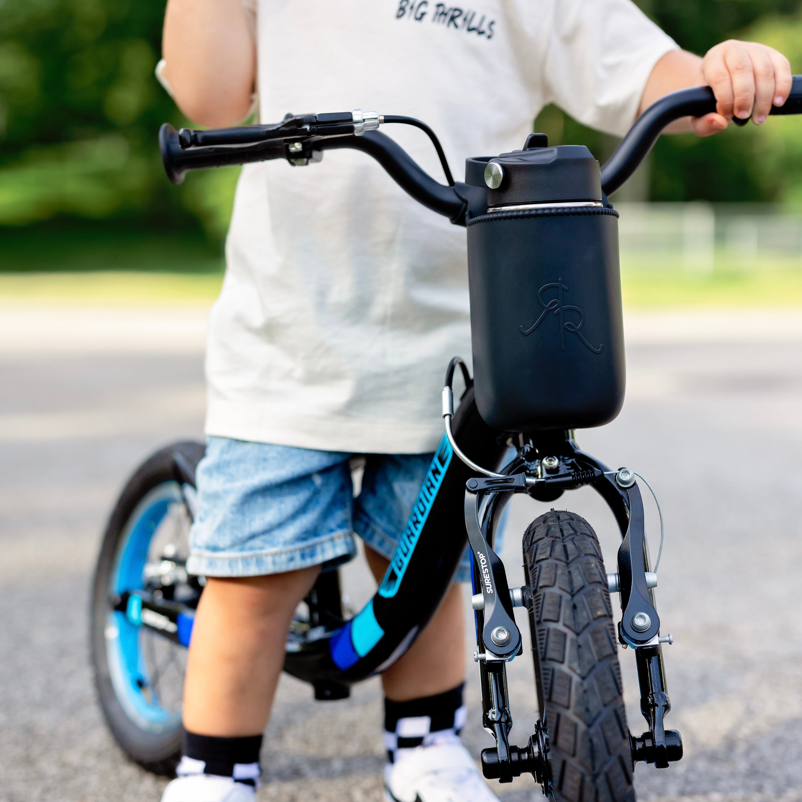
> What's the distance to the bottle lid from the camera position, in cm? Number only.
85.1
> Tell me the width of the black bicycle fork in the real world. (Unit: cm) Number only.
10.0
> What would a ruler say the black water bottle is, lengthwise, in cm? Number only.
16.5
> farther from camera: the black bicycle fork or the black and white checkered sock at pixel (423,722)?
black and white checkered sock
> In this image, is the black water bottle narrower than 17 cm? Return a boolean.
true
> Along its longest axis, how long is the bottle lid, in cm? Number only.
7.5
